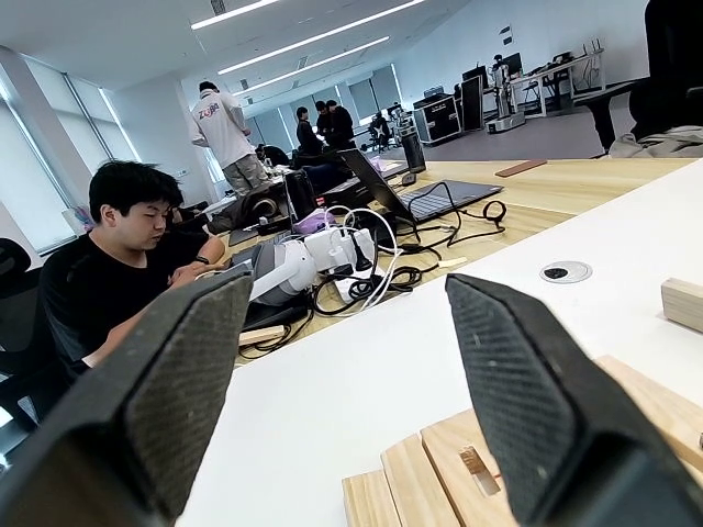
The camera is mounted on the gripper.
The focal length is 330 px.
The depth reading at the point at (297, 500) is 290 mm.
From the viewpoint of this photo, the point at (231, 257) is 1287 mm away.
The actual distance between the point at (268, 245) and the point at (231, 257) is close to 722 mm.
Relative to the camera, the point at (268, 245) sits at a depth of 632 mm.
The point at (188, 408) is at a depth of 67 mm.
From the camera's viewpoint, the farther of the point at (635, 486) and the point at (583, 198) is the point at (583, 198).
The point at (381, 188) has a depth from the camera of 890 mm.
